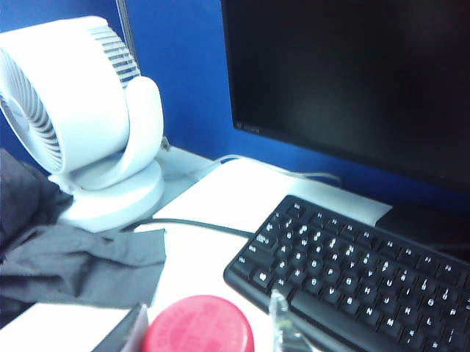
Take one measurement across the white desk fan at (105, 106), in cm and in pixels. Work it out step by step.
True span: about 21.4 cm
Edge pixels: (26, 148), (153, 82)
Span in pixels = sqrt((153 - 26)^2 + (148 - 82)^2) = 143 px
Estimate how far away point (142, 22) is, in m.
0.630
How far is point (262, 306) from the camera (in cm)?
34.8
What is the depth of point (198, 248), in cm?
42.8
